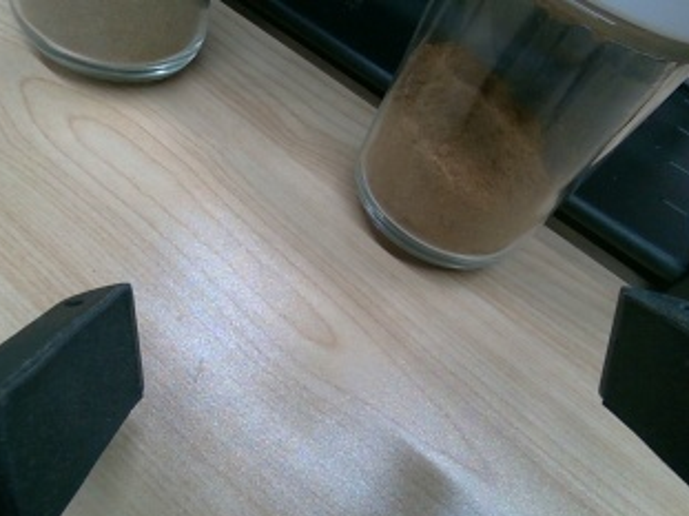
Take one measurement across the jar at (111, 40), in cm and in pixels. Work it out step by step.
True span ≈ 5.2 cm
Opposite edges: (32, 40), (202, 40)
Apparent span = 202 - 32 = 170 px
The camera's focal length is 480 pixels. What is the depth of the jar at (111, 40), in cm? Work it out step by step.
Depth = focal length × true span / apparent span = 480 × 5.2 / 170 = 14.7 cm
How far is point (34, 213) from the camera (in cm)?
12.1
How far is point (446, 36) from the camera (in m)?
0.112
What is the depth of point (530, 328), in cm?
15.0
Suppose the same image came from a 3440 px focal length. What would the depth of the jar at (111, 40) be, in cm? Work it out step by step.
Depth = focal length × true span / apparent span = 3440 × 5.2 / 170 = 105.2 cm
